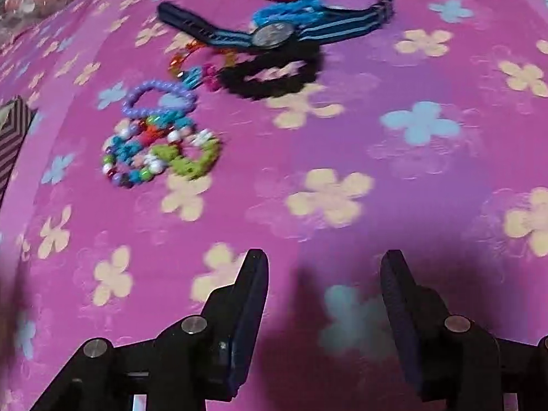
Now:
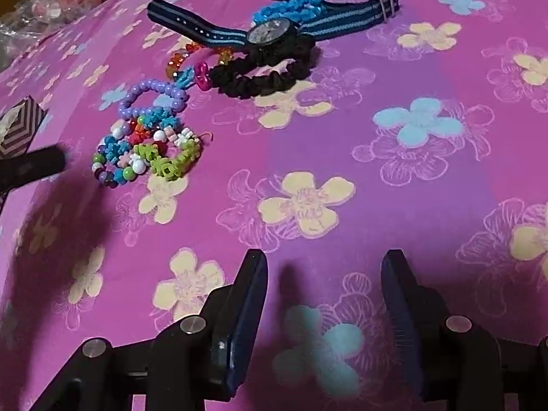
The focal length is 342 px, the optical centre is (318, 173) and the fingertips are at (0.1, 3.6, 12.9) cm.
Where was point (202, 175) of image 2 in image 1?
[226, 173]
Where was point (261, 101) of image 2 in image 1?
[274, 102]
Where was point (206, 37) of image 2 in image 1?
[209, 39]
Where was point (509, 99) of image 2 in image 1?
[497, 102]
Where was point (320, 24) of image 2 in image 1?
[322, 29]
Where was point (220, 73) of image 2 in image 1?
[228, 75]
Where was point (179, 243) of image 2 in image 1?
[212, 239]
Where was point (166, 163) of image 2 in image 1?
[189, 163]
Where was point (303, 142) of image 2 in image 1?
[321, 142]
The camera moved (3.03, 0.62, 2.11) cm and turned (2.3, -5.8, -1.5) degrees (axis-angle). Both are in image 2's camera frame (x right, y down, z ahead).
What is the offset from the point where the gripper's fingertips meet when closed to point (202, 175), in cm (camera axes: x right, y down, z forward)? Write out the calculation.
Match in image 1: (226, 173)
Lens distortion: small
Without the rotation = (226, 173) rotated by (-2.3, 5.8, 1.5) degrees = (262, 185)
Disparity in x = 262 - 202 = 60 px
Pixels from centre = 262 - 318 = -56 px
Depth = (focal length × move right - pixels from centre × move ahead) / disparity = (342 × 3.03 - (-56) × 2.11) / 60 = (1036.26 - (-118.16)) / 60 = 1154.42 / 60 = 19.2 cm
Right of the camera ≈ -6.8 cm
Down from the camera ≈ 0.1 cm
Offset = (right, down, depth) - fingertips = (-6.8, 0.1, 19.2) - (0.1, 3.6, 12.9) = (-6.9, -3.5, 6.3) cm
Between the fingers? no
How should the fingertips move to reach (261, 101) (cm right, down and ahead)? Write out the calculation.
Match in image 1: (274, 102)
Lens distortion: small
Without the rotation = (274, 102) rotated by (-2.3, 5.8, 1.5) degrees = (311, 116)
Disparity in x = 311 - 261 = 50 px
Pixels from centre = 311 - 318 = -7 px
Depth = (focal length × move right - pixels from centre × move ahead) / disparity = (342 × 3.03 - (-7) × 2.11) / 50 = (1036.26 - (-14.77)) / 50 = 1051.03 / 50 = 21.0 cm
Right of the camera = (x - centre x) × depth / focal length = (261 - 318) × 21.0 / 342 = -3.5 cm
Down from the camera = (y - centre y) × depth / focal length = (101 - 173) × 21.0 / 342 = -4.4 cm
Offset = (right, down, depth) - fingertips = (-3.5, -4.4, 21.0) - (0.1, 3.6, 12.9) = (-3.6, -8.0, 8.1) cm
Between the fingers? no
